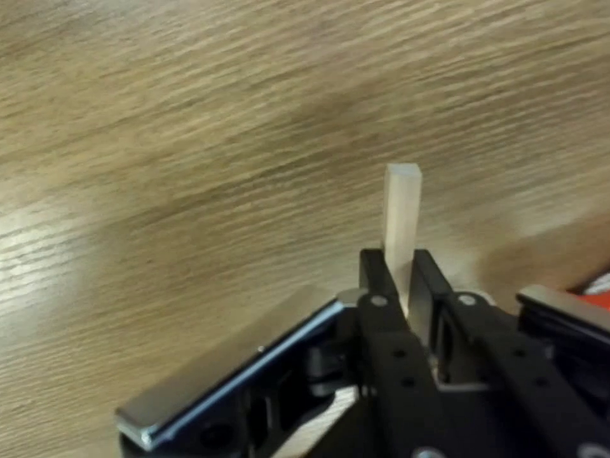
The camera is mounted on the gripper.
Question: How far back from the lens is pixel (415, 403)?
Answer: 3 inches.

Question: How far back from the lens is pixel (96, 186)?
Answer: 8 inches.

Question: How far back from the lens is the stick block near (402, 210)?
Answer: 6 inches.

Question: How far back from the lens is pixel (368, 418)?
Answer: 4 inches.

Question: How far back from the lens is pixel (275, 324)?
Answer: 5 inches.

Question: How far back from the lens is pixel (86, 63)?
Answer: 8 inches.

Question: Guess how far pixel (217, 227) is from the lens.
Answer: 9 inches.

Question: is pixel (62, 32) closer than 20 inches to the camera
Write 1 for yes and 0 for no.
Answer: 1

